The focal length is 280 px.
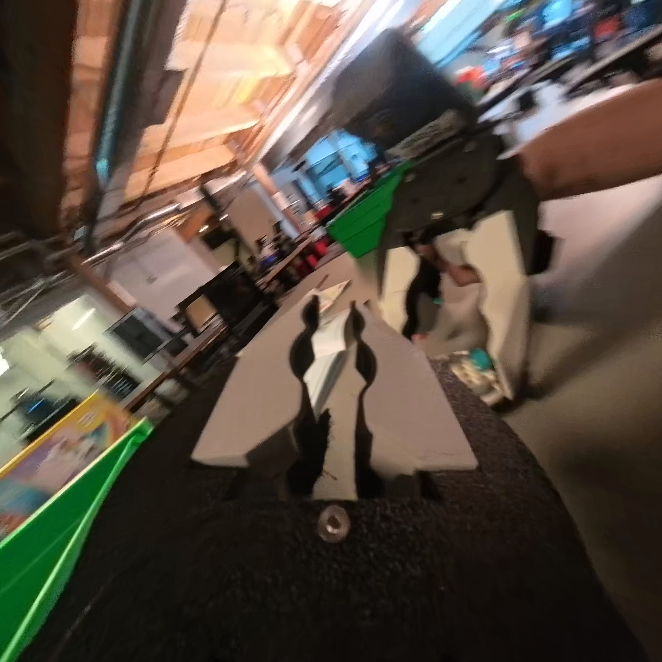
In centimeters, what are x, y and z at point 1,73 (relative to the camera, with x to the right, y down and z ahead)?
(-263.8, -205.9, 222.1)

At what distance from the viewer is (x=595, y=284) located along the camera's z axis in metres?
0.180

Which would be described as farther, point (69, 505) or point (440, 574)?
point (69, 505)

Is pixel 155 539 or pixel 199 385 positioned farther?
pixel 199 385

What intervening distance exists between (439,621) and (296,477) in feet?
0.640

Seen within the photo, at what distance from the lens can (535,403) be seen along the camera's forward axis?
0.476ft

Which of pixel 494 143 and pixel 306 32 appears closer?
pixel 494 143

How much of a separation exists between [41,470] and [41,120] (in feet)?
12.180

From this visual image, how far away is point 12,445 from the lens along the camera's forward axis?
13.931ft

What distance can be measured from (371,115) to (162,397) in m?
2.686

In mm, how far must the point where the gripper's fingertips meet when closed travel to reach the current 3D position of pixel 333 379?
160

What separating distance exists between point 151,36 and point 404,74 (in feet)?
10.634

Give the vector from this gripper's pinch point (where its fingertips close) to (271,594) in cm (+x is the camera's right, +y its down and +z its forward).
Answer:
(-0.9, 5.5, -11.0)

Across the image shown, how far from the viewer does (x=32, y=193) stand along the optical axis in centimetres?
322.4

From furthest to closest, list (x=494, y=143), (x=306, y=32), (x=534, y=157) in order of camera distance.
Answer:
1. (x=306, y=32)
2. (x=534, y=157)
3. (x=494, y=143)

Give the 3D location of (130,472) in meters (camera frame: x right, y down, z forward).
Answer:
(-0.044, 0.031, 0.061)

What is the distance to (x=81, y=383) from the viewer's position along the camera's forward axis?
4.923 m

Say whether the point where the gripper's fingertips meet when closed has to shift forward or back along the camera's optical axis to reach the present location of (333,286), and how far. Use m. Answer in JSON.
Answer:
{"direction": "forward", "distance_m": 0.440}

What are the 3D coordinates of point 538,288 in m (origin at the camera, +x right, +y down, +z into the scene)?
(0.157, -0.032, 0.210)

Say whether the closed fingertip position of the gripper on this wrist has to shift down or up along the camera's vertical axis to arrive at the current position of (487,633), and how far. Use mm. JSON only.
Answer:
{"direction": "down", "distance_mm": 57}

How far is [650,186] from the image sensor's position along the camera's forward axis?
8.65 inches

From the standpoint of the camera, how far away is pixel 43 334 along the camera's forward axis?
4680 millimetres

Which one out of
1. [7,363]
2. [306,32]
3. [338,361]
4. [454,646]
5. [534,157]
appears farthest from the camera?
[306,32]

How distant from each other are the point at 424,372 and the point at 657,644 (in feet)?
0.309

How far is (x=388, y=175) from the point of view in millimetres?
677

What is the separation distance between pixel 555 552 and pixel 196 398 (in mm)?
86

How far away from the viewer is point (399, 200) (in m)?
0.203
